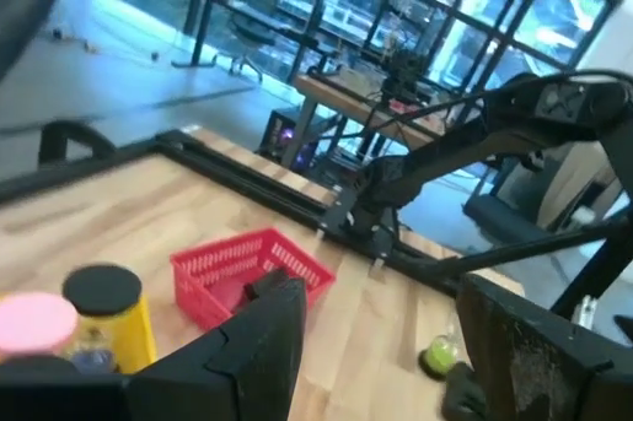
- If the camera pans right, will the yellow basket at (133, 345) drift toward the middle of the frame?
- no
- Would a small leftward step of the gripper, as seen by the wrist camera, shrink its side-to-side gap to the pink cylinder at (30, 320)?
- yes
- From the camera's view, which way should the gripper move to get away from the pink cylinder at (30, 320): right or left?
- right
